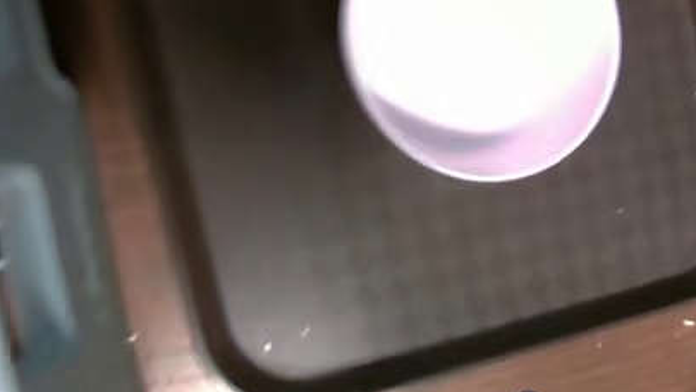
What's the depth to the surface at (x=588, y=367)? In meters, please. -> about 0.283 m
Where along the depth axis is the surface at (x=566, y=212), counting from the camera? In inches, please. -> about 11.0 in
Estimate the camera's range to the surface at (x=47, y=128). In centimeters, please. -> about 21.3 cm
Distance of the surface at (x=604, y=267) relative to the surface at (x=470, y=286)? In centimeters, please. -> about 7.6 cm
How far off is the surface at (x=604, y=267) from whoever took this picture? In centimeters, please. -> about 28.2 cm
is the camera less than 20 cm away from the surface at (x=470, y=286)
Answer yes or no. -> no
